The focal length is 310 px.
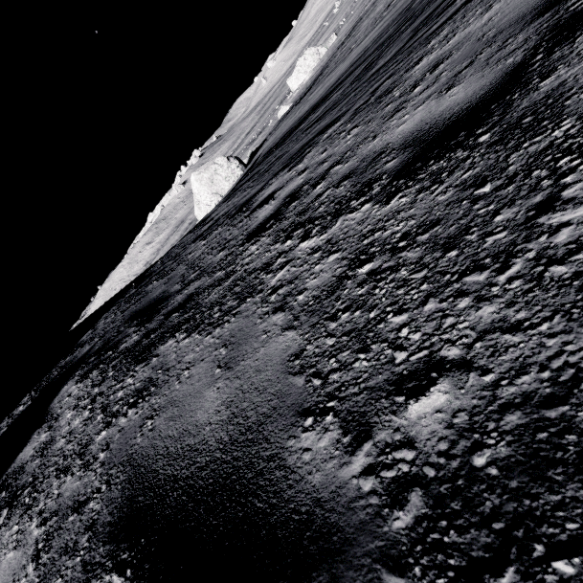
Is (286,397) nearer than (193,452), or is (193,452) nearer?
(286,397)

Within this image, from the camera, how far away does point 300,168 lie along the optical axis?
14.4 ft

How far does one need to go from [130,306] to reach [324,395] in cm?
578

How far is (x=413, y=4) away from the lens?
11164mm

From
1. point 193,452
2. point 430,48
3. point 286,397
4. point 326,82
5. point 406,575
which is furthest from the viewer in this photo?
point 326,82

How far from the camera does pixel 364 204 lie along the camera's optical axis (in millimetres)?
2175

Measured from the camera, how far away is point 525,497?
63 centimetres

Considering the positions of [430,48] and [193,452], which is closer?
[193,452]

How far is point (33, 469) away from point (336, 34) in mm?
56775

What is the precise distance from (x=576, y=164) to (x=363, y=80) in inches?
297

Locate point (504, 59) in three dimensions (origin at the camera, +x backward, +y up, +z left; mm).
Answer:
(-2176, 1601, -1472)

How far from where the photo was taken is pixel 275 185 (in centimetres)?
484

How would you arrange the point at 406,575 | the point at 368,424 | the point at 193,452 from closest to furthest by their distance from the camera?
the point at 406,575 < the point at 368,424 < the point at 193,452

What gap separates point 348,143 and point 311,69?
1949 inches

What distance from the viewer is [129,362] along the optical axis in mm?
3142

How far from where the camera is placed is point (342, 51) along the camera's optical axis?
27767mm

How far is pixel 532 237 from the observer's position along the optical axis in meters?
1.05

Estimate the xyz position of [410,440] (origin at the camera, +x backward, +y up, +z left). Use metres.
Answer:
(-0.86, -0.42, -0.33)

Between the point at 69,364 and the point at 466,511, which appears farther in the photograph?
the point at 69,364

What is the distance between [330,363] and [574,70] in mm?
1846

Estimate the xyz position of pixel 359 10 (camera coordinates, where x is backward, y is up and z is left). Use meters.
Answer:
(-41.13, 37.07, -8.87)

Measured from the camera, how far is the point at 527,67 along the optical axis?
189 centimetres

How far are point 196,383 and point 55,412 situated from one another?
2854mm
